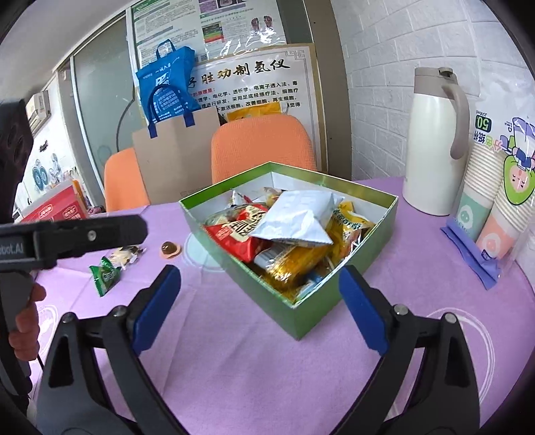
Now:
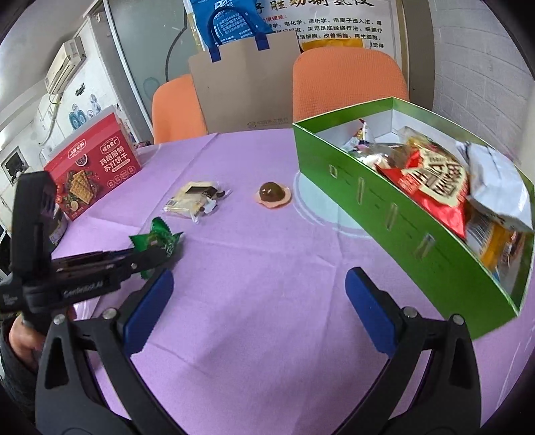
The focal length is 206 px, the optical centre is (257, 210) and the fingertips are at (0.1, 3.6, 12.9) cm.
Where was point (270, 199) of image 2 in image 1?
[167, 252]
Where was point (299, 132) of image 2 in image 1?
[182, 207]
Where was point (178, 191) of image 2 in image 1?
[116, 250]
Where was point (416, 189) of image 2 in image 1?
[227, 235]
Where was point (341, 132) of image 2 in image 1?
[220, 200]
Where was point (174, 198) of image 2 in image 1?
[113, 254]
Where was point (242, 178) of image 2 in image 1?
[155, 240]
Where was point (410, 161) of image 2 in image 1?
[239, 216]
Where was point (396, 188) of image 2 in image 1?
[210, 238]
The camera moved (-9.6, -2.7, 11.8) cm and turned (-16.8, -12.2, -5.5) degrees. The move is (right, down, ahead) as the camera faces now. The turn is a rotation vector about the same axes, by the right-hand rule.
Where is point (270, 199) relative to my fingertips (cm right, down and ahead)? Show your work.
Same point in image 1: (167, 252)
Lens distortion: too large to triangulate
Depth ≈ 23.0 cm
Right of the camera = (x − centre x) × depth / focal length = (270 − 257) × 23.0 / 206 = 1.5 cm
Down from the camera = (y − centre y) × depth / focal length = (199 − 210) × 23.0 / 206 = -1.2 cm
Offset = (right, down, depth) − fingertips = (1.5, -1.2, 23.0) − (0.1, 3.6, 12.9) = (1.4, -4.8, 10.1) cm
If I closed now, would that point be between the fingertips? no
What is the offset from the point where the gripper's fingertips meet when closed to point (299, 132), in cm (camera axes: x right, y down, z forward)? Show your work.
Same point in image 1: (182, 207)
Lens distortion: too large to triangulate
Depth ≈ 21.3 cm
Right of the camera ≈ 4.6 cm
Down from the camera ≈ -8.6 cm
Offset = (right, down, depth) − fingertips = (4.6, -8.6, 21.3) − (0.1, 3.6, 12.9) = (4.5, -12.2, 8.4) cm
If I closed now, would that point be between the fingertips? no
